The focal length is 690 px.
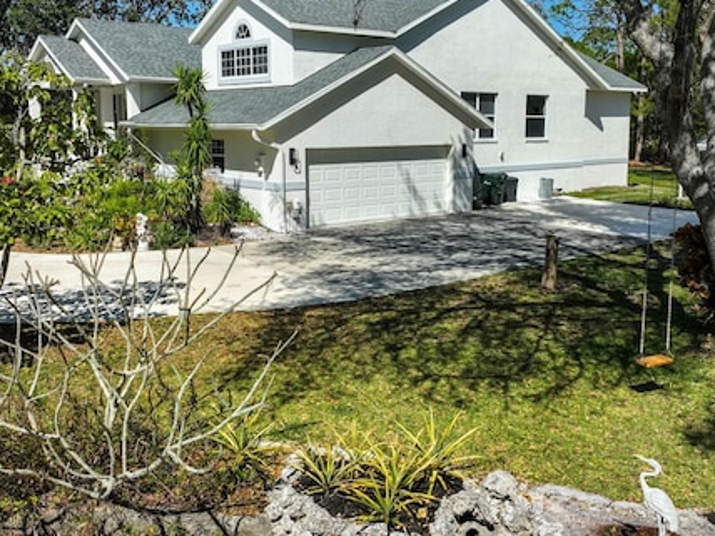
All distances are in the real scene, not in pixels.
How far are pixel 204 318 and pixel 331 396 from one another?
339 cm

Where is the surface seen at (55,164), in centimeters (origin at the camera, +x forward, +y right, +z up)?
(800, -348, 121)

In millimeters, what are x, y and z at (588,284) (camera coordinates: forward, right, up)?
(11457, 3890, -274)

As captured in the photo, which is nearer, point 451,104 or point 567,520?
point 567,520

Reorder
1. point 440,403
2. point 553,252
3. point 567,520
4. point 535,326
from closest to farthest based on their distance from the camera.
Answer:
point 567,520
point 440,403
point 535,326
point 553,252

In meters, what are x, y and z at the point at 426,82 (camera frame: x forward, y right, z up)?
(18.31, 1.89, 5.05)

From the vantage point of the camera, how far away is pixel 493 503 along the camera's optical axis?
14.8 feet

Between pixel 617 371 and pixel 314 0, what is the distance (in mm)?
15958

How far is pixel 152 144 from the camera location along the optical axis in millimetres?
22284

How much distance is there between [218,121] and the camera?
17602mm

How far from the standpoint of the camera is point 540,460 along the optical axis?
231 inches

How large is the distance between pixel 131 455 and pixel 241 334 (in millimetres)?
4044

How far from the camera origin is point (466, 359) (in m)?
8.24

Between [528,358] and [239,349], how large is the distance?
3.54m

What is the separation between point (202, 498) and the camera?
16.0 ft

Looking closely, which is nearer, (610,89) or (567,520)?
(567,520)

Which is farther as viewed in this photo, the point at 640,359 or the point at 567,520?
the point at 640,359

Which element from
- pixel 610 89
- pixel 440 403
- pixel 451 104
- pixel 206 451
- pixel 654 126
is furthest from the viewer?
pixel 654 126

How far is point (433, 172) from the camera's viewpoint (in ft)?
63.6

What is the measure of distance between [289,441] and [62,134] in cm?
452

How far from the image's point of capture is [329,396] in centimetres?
722

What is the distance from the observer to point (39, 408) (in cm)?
608

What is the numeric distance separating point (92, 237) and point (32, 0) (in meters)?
41.4
